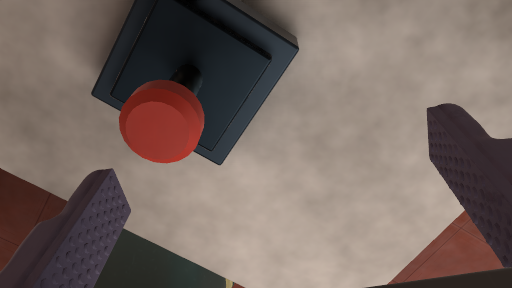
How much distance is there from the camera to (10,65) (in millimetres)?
275

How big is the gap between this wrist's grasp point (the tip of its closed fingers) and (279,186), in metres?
0.158

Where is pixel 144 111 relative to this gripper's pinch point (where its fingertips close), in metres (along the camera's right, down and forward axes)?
(-0.048, -0.020, 0.016)

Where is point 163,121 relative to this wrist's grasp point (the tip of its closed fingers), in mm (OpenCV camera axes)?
(-41, -16, 18)

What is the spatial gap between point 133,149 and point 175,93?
3.1 centimetres

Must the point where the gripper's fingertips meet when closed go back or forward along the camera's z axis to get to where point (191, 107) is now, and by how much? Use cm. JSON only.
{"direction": "forward", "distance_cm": 1.9}

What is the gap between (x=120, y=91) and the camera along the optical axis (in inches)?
9.43

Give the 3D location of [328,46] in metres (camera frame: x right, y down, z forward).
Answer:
(0.045, -0.060, 0.262)

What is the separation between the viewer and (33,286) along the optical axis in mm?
104

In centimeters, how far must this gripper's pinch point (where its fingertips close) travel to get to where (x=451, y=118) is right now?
6.2

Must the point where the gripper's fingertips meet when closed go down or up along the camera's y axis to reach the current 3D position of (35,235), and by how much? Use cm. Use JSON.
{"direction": "down", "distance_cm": 2.0}

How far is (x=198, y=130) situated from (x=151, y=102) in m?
0.022

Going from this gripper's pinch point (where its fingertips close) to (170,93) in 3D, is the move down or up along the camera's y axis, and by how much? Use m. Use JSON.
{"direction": "up", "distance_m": 0.027}

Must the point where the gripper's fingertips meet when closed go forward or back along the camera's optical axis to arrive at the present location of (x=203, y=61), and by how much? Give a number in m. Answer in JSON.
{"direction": "forward", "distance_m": 0.078}

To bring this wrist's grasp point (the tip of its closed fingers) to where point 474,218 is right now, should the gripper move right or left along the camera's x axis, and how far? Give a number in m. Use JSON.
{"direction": "right", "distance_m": 0.054}

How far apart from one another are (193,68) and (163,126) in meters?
0.066

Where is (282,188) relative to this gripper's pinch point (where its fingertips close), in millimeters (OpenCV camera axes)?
(15, 26, 157)

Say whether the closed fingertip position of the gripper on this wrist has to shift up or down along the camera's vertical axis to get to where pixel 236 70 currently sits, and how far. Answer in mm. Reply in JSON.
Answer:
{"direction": "up", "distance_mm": 47}

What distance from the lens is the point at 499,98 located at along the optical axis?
273 mm

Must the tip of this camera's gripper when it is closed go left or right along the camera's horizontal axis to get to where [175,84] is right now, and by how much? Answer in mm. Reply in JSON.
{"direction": "left", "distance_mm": 38}
